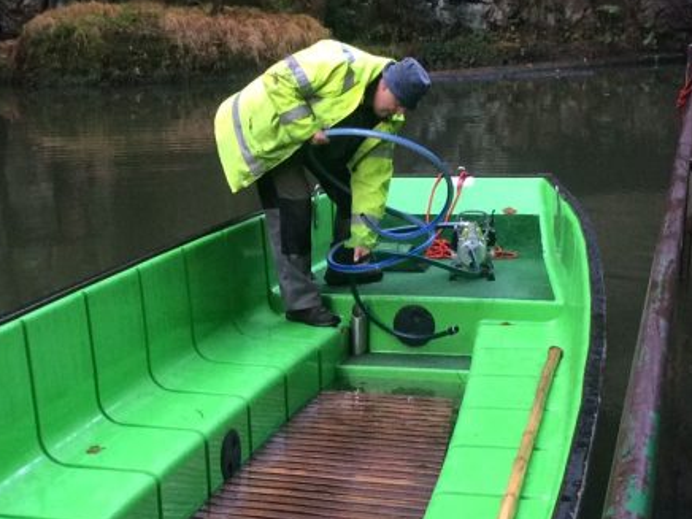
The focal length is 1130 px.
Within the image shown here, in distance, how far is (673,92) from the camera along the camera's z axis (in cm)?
2139

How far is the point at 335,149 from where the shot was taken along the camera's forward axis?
5145 mm

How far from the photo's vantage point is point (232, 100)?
4858 millimetres

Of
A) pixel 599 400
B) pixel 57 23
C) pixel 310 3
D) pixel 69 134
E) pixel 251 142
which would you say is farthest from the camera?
pixel 310 3

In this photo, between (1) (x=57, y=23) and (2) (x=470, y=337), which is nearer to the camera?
(2) (x=470, y=337)

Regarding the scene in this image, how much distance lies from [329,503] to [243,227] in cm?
174

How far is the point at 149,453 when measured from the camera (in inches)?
137

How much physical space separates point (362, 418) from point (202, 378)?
680 mm

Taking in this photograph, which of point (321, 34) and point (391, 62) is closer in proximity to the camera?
point (391, 62)

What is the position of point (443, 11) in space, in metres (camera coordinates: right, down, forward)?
(2.31, -5.90, 27.24)

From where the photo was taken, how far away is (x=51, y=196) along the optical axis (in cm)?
1099

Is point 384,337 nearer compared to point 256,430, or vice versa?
point 256,430

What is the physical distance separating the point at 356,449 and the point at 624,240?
18.0 ft

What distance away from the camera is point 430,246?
590 cm

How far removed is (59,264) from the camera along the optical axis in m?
8.34

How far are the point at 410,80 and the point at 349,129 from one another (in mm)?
320

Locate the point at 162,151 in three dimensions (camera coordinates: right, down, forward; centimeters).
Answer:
(-225, -132, 1372)

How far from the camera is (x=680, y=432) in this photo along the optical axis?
4.91m

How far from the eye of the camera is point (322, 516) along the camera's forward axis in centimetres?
362

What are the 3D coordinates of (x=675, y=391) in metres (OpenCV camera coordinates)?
(1.56, 0.63, 5.44)

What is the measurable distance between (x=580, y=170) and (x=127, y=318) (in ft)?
31.6

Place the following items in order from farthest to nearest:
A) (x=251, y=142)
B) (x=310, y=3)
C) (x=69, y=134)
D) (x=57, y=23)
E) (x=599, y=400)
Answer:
(x=310, y=3), (x=57, y=23), (x=69, y=134), (x=251, y=142), (x=599, y=400)

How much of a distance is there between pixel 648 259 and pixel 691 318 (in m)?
2.06
